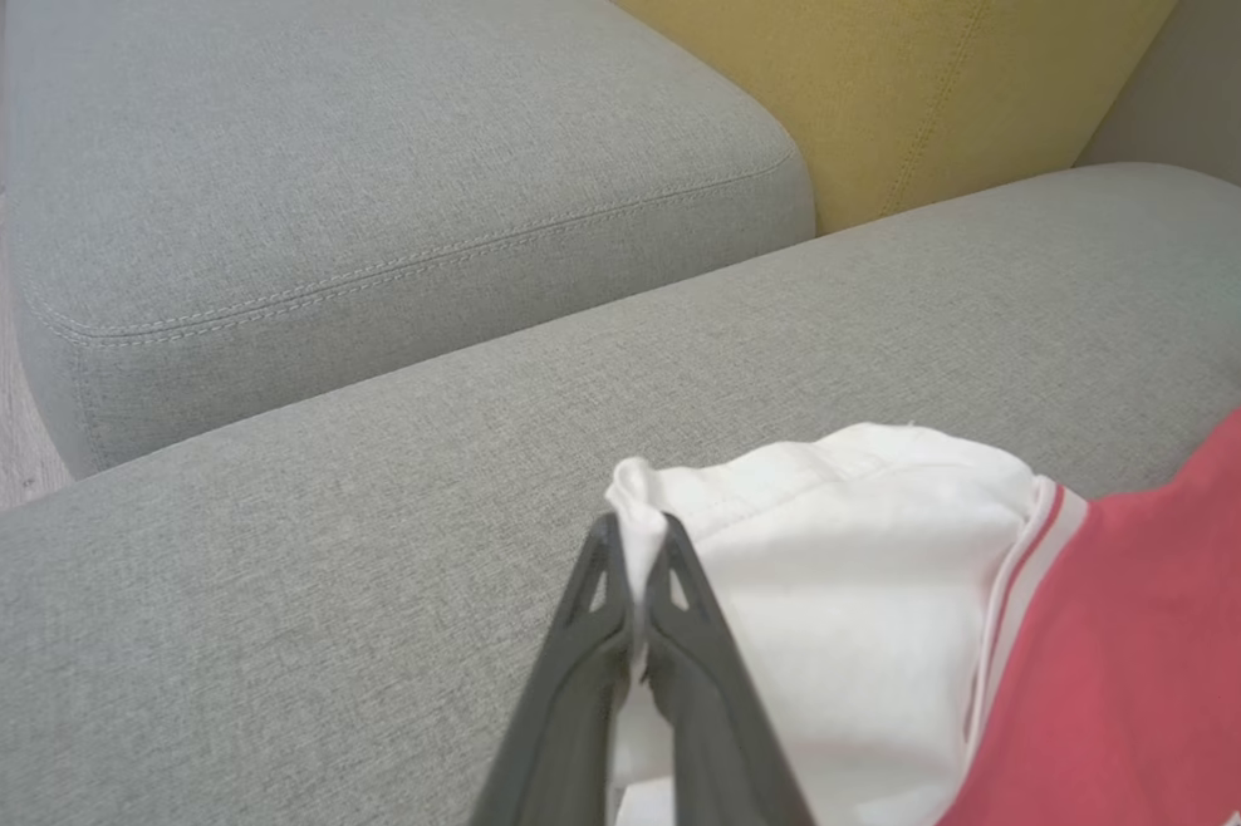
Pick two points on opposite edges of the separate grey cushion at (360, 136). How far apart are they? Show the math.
Physical size ≈ 51.2 cm
Endpoints: (12, 250), (663, 37)
Size in pixels = √((663 − 12)² + (250 − 37)²) = 685 px
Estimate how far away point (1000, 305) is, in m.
0.299
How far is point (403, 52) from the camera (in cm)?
43.7
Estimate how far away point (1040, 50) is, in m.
0.439
